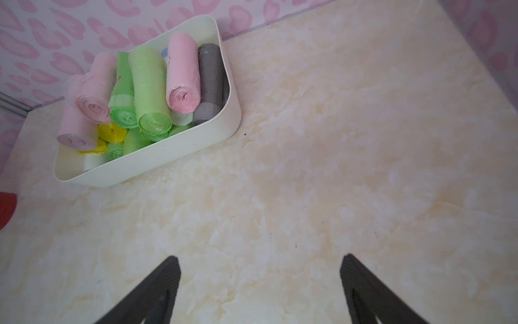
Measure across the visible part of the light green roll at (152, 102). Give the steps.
Actual size ~ 14.1 cm
Edges: (144, 45), (157, 134)
Apparent size = sqrt((157 - 144)**2 + (134 - 45)**2) = 90 px
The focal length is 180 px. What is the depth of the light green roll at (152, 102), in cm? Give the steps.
Distance = focal length * actual size / apparent size = 180 * 14.1 / 90 = 28.2 cm
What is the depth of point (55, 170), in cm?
33.5
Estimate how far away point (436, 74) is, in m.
0.289
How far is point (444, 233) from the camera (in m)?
0.223
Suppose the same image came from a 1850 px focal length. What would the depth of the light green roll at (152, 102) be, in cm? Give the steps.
Distance = focal length * actual size / apparent size = 1850 * 14.1 / 90 = 289.8 cm
